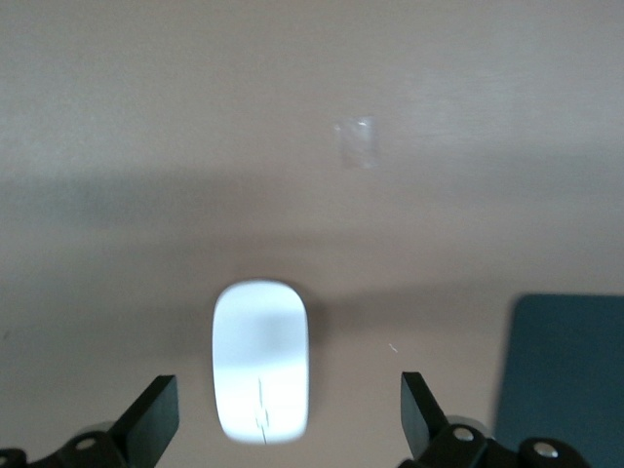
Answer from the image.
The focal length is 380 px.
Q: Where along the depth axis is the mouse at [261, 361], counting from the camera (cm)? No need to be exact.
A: 25 cm or so.
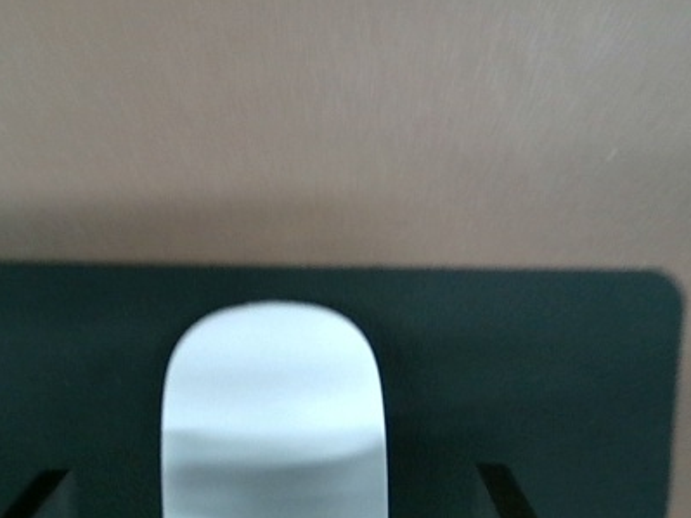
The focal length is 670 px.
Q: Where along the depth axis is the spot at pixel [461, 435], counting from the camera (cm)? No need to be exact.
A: 20 cm or so.
